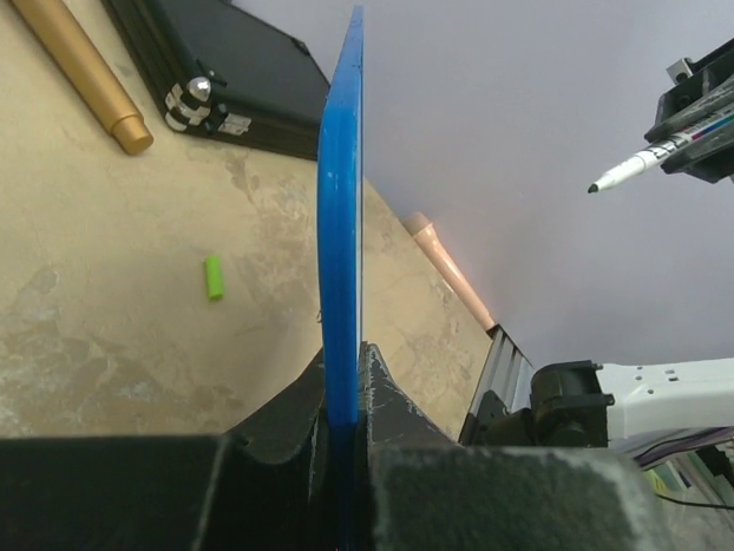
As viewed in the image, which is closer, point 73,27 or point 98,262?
point 98,262

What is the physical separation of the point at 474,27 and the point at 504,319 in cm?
46.4

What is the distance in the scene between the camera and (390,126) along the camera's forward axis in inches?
30.22

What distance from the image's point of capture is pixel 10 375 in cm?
24.7

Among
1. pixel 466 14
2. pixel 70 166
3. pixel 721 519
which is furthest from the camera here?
pixel 721 519

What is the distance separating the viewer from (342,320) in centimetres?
7.5

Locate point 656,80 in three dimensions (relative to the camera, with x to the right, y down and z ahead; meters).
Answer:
(0.393, -0.264, 0.610)

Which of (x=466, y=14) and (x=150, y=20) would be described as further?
(x=466, y=14)

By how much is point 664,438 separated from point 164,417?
75.5 centimetres

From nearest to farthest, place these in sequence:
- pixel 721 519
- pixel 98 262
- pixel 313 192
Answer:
pixel 98 262 < pixel 313 192 < pixel 721 519

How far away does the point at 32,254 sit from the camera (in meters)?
0.293

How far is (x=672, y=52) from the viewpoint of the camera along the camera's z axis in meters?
0.594

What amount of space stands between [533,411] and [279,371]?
0.920 feet

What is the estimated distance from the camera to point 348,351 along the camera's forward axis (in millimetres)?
78

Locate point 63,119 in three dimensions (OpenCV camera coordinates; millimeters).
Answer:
(-244, -125, 372)

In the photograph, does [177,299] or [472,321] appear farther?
[472,321]

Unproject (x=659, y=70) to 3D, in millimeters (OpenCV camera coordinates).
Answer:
(394, -277, 606)

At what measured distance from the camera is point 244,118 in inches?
19.47

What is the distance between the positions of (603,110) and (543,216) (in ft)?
0.560

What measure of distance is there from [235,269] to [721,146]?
0.357m

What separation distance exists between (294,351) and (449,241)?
445mm

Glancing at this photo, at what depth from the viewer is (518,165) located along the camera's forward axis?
709 millimetres

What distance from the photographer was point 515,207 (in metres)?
0.729
